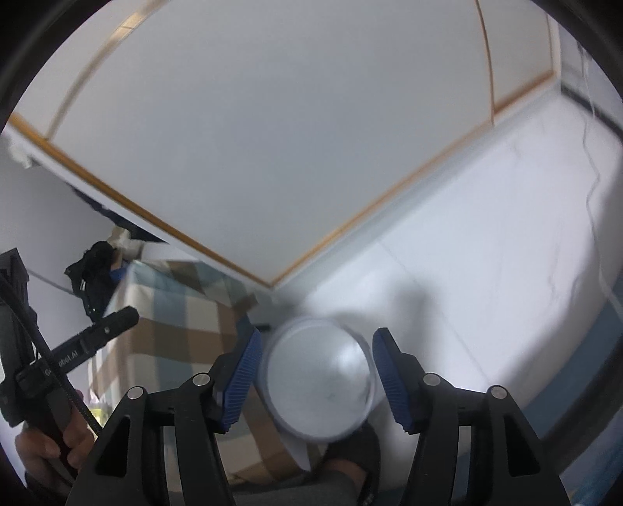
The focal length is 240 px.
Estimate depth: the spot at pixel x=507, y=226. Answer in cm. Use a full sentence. The distance from the camera to the spot at pixel x=507, y=226 is 44.7 cm.
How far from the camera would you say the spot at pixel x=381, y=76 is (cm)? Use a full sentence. The z-distance from the camera to the spot at pixel x=381, y=76 is 28.0 cm.
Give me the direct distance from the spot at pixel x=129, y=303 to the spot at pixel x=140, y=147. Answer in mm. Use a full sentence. The spot at pixel x=129, y=303 and the spot at pixel x=140, y=147 sit about 235 mm from each other.
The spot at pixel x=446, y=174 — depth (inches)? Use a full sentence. The camera is separated from the spot at pixel x=446, y=174 by 20.6 in.
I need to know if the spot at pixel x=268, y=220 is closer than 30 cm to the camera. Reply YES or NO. NO
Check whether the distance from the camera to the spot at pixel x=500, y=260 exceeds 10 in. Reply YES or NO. YES
